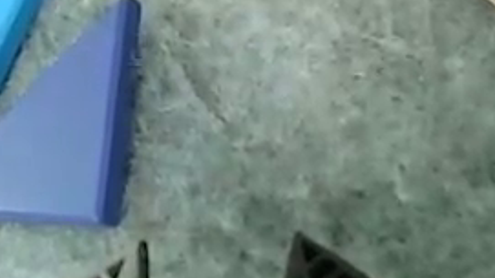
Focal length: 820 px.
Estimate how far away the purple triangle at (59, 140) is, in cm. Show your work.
True size: about 3.1 cm
Opposite edges: (17, 99), (123, 202)
Size in pixels = sqrt((123 - 17)^2 + (202 - 99)^2) = 148 px
Distance = focal length * true size / size in pixels = 820 * 3.1 / 148 = 17.2 cm
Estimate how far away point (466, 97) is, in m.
0.146
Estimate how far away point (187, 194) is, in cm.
15.8
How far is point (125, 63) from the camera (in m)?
0.163
